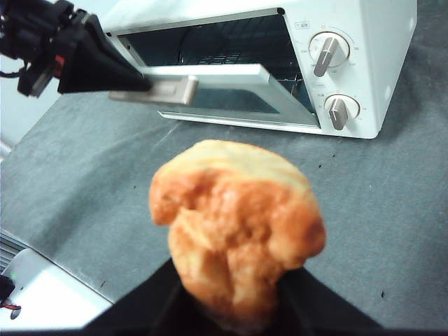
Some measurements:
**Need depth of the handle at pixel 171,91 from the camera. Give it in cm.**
37cm

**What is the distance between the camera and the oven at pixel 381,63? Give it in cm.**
31cm

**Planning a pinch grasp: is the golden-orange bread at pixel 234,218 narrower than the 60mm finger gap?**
yep

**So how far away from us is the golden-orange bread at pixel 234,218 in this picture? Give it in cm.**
8cm

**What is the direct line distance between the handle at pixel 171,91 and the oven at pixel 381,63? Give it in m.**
0.22m

